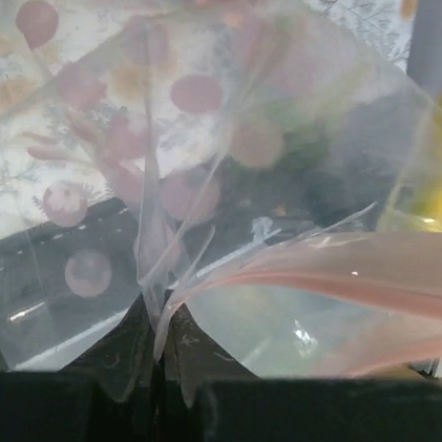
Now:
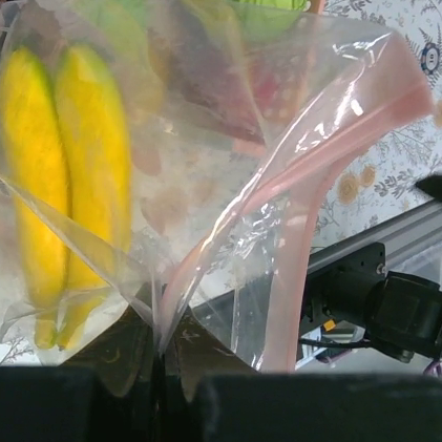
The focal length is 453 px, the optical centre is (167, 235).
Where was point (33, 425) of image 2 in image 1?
on the gripper
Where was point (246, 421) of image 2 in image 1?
on the gripper
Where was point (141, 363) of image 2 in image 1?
on the gripper
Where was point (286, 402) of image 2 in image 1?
on the gripper
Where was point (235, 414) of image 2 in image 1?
on the gripper
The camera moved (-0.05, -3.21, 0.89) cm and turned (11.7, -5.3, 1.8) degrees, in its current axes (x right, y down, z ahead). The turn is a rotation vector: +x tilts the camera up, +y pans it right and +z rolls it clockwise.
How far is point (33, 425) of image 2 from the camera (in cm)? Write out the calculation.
In image 1: it moves with the camera, so can't triangulate
Depth ~ 3.1 cm
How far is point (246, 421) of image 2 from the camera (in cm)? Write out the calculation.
In image 1: it moves with the camera, so can't triangulate
Depth ~ 3.1 cm
